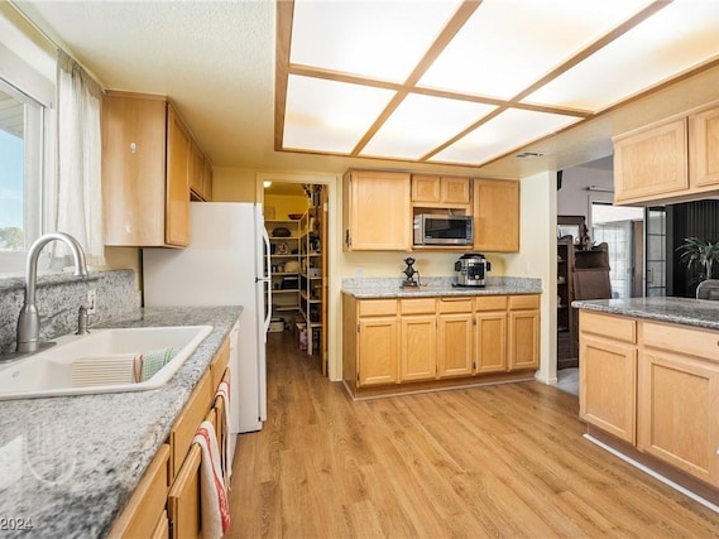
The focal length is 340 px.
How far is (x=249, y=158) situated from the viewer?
2.94 m

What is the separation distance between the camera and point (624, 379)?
1.98m

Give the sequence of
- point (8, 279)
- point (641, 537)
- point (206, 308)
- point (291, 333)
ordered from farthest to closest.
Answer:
1. point (291, 333)
2. point (206, 308)
3. point (641, 537)
4. point (8, 279)

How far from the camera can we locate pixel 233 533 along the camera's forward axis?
1.51 m

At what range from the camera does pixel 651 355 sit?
6.04 feet

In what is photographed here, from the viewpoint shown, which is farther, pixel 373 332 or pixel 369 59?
pixel 373 332

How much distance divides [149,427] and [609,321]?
241 centimetres

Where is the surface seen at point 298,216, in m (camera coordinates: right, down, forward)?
(-1.06, -0.93, 5.89)

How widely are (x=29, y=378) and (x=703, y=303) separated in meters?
3.43

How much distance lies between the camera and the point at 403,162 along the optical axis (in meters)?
3.03

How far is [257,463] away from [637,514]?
198cm

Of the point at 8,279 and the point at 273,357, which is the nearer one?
the point at 8,279

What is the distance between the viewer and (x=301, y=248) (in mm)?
5693

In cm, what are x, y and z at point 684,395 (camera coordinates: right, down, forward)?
(165, 64, 168)

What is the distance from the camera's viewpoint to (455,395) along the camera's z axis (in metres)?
3.05

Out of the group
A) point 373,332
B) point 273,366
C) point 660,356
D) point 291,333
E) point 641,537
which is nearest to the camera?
point 641,537

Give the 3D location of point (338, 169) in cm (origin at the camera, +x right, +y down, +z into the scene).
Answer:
(-21, -98, 333)

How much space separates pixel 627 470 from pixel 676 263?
4.58 meters

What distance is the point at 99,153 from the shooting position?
5.53 ft

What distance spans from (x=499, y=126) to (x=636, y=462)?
7.32ft

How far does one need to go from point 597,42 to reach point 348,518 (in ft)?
7.71

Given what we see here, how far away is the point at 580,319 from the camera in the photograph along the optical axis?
230 cm

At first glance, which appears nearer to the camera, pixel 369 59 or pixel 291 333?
pixel 369 59
